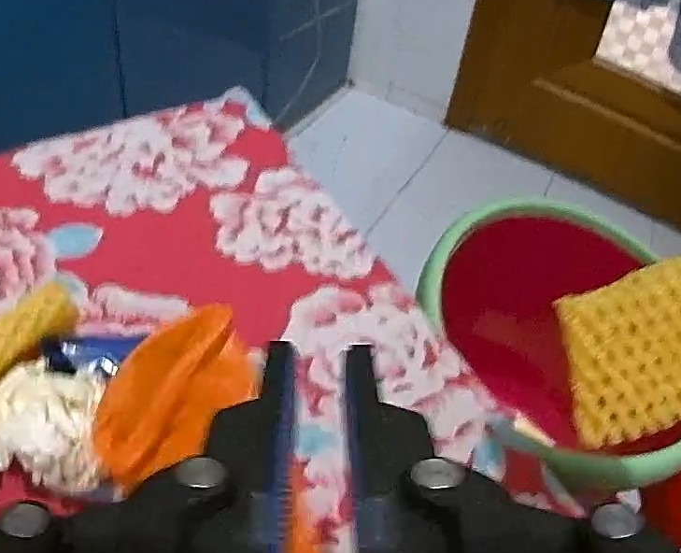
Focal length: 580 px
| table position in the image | (151, 225) |
